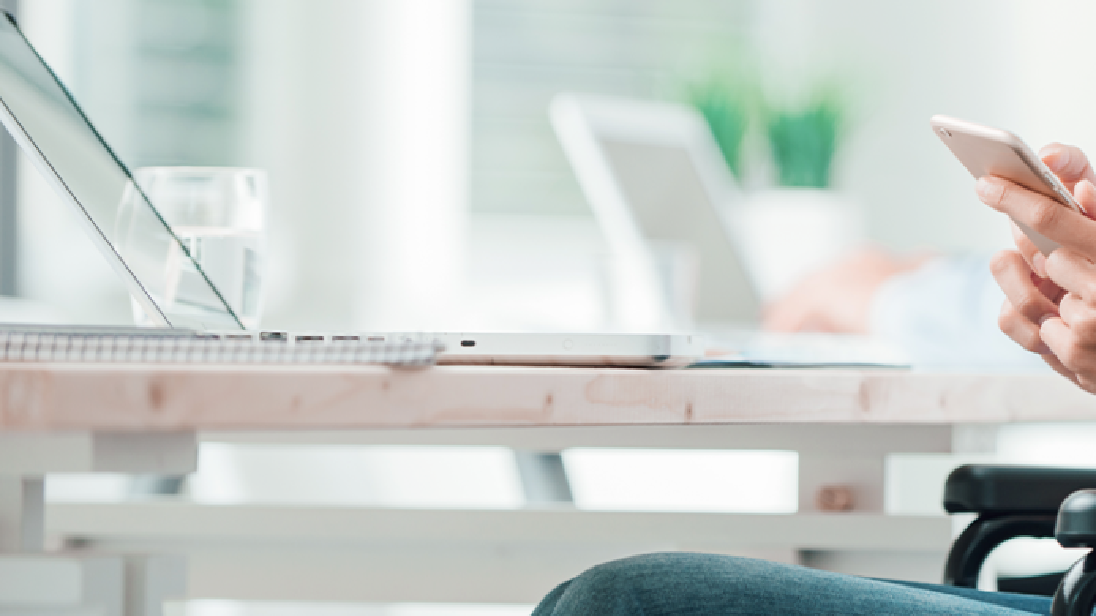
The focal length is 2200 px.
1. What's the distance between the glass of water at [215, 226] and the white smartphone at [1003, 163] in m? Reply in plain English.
0.62m or so.
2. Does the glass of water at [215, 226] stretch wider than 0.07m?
yep
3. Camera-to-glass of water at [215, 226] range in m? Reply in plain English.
About 1.51m.
